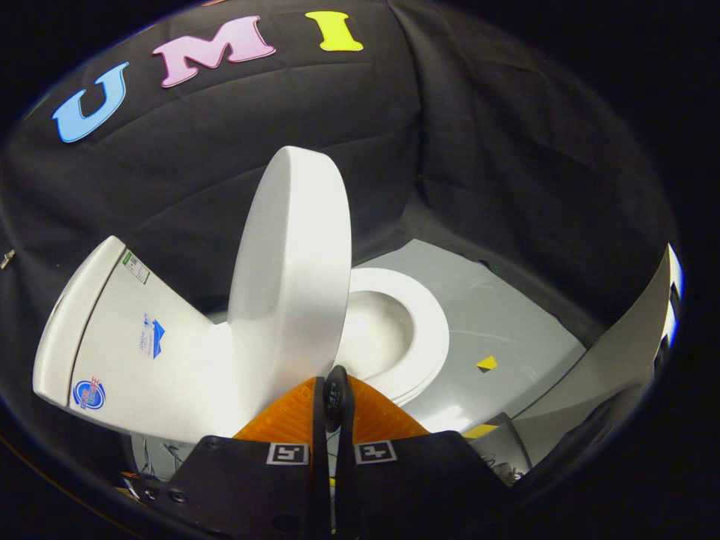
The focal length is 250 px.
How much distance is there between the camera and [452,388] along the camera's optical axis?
617 mm

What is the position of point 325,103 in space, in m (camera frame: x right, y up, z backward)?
(-0.085, 0.622, -0.613)

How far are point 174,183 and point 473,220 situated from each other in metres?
1.126

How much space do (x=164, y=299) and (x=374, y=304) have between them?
44.1 centimetres

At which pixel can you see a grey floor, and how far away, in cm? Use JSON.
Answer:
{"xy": [516, 329], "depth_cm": 71.9}

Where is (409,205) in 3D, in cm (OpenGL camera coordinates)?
(23.9, 34.9, -112.2)

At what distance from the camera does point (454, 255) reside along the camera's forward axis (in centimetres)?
101.8

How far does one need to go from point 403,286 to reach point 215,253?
689 millimetres

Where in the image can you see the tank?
(119, 338)

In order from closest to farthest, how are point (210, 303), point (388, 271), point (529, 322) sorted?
1. point (388, 271)
2. point (529, 322)
3. point (210, 303)

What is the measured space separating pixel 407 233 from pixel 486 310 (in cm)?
58.5

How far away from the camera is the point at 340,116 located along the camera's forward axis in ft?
2.201

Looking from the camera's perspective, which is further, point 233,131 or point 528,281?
point 528,281

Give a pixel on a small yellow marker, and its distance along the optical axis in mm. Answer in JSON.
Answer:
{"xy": [487, 363], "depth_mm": 660}

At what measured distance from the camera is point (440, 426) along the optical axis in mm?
539

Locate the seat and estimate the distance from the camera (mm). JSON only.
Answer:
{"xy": [423, 329], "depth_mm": 416}

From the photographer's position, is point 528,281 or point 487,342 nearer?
point 487,342

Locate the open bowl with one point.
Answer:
(374, 329)

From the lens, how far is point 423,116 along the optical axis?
0.787m

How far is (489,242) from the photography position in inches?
38.06

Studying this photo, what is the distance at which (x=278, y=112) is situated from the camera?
1.867ft

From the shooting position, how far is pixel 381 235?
1.154 meters
